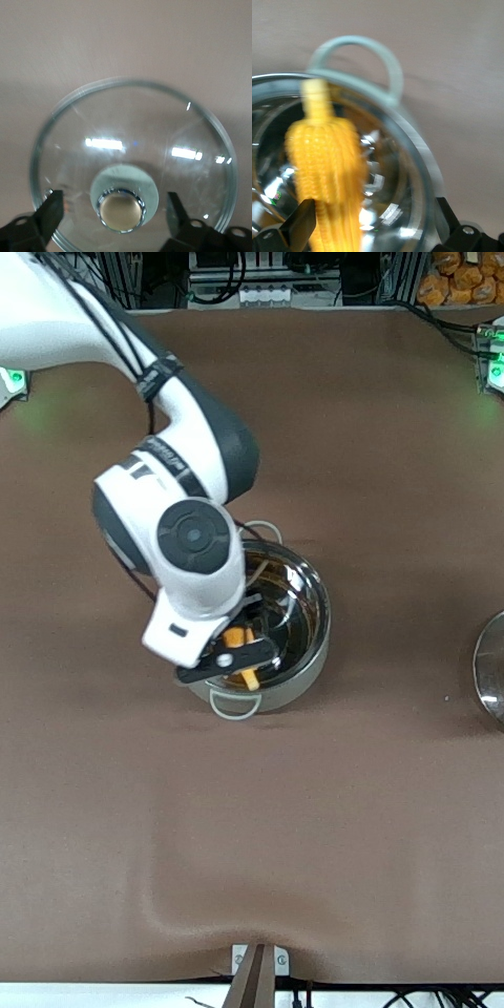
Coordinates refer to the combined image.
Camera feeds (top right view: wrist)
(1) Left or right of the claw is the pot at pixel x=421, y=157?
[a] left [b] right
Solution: b
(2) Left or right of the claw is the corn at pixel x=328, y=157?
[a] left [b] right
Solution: a
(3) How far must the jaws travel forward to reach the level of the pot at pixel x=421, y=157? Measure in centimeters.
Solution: 0.9 cm.
